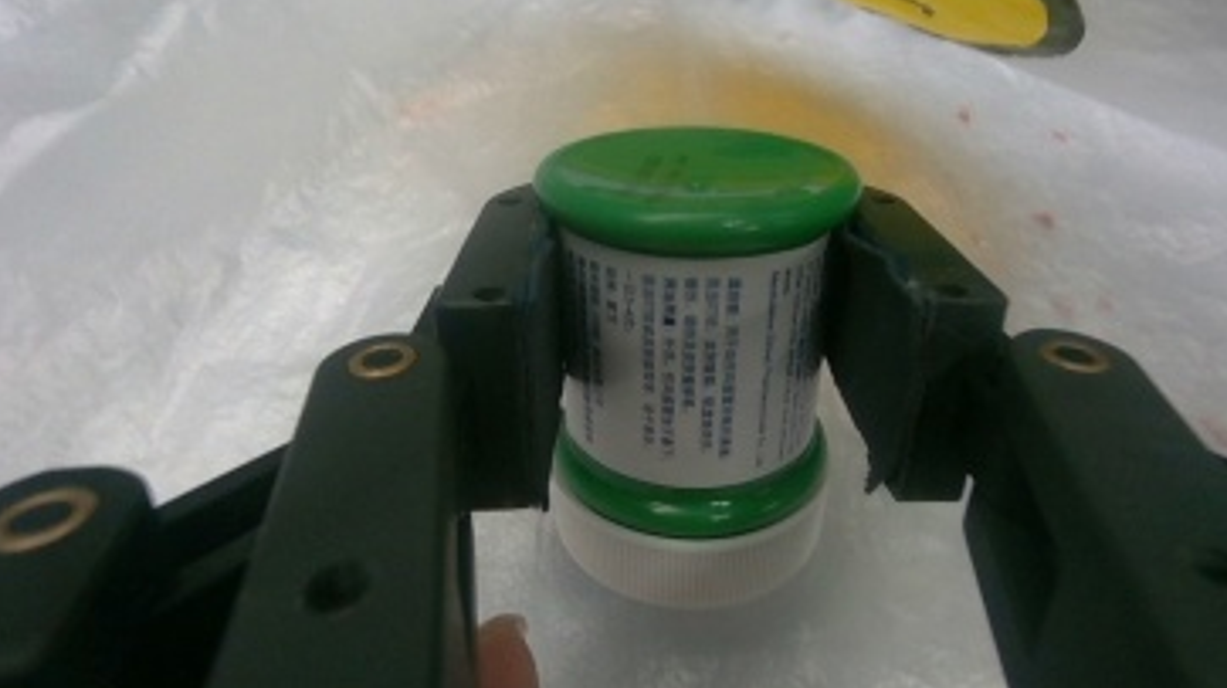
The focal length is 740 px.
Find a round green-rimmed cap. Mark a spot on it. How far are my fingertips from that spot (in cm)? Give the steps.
Where the fingertips would meet: at (684, 260), depth ≈ 10.8 cm
Round green-rimmed cap: at (689, 205), depth ≈ 7.7 cm
Ahead = object depth − fingertip depth = 7.7 − 10.8 = -3.1 cm
Right of the fingertips ≈ -0.1 cm
Down from the fingertips ≈ -0.4 cm
Total distance = √(ahead² + right² + down²) = √((-3.1)² + (-0.1)² + (-0.4)²) = 3.1 cm
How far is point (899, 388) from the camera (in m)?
0.070
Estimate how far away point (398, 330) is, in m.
0.133
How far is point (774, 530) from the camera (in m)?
0.094
